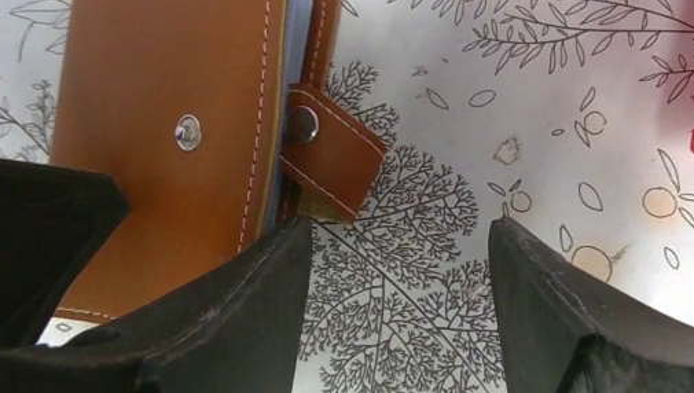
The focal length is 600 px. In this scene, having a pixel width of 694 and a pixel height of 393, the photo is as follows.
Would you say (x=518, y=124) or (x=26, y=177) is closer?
(x=26, y=177)

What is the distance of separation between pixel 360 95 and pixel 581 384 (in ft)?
0.36

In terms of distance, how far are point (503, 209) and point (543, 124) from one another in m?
0.03

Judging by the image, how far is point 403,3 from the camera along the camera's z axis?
162mm

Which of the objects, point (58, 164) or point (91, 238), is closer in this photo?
point (91, 238)

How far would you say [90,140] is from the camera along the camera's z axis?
0.16 m

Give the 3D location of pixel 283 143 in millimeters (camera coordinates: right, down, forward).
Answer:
(-15, -13, 149)

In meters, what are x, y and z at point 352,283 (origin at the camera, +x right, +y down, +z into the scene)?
(0.002, 0.024, 0.166)

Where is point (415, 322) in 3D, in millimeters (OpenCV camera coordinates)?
(19, 34, 162)

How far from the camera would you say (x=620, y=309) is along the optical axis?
0.09 m

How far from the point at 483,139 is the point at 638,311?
0.08 m

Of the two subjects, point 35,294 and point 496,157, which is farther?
point 496,157

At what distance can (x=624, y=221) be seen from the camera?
150mm

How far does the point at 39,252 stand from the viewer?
132mm

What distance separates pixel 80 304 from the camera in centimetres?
16.5

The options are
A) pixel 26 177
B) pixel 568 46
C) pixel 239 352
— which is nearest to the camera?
pixel 239 352

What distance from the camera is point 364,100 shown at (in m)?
0.16

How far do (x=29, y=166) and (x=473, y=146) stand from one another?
104 millimetres

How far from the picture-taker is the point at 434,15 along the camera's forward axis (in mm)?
160

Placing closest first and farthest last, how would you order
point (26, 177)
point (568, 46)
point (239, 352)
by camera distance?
point (239, 352), point (26, 177), point (568, 46)

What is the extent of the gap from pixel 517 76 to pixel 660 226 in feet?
0.18

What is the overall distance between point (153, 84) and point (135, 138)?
1.4 centimetres

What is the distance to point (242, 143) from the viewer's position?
0.441 ft
